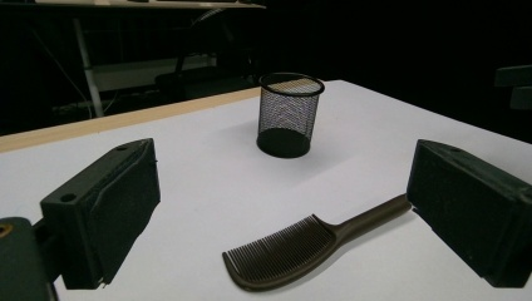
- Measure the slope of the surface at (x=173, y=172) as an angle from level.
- Around 0°.
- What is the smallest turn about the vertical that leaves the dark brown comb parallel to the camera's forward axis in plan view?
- Around 58°.
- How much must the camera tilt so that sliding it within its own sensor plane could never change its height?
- Around 58°.
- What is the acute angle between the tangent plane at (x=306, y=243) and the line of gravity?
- Around 81°.
